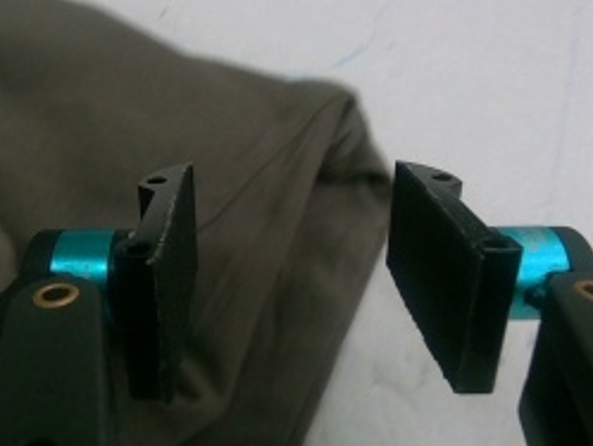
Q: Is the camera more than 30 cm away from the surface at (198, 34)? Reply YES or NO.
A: NO.
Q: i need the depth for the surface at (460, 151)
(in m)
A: 0.170 m.
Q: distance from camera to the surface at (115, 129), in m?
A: 0.140 m.
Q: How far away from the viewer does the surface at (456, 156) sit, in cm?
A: 16.9 cm.
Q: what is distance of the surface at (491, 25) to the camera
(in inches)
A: 8.3 in.
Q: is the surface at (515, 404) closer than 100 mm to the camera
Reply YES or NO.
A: NO.
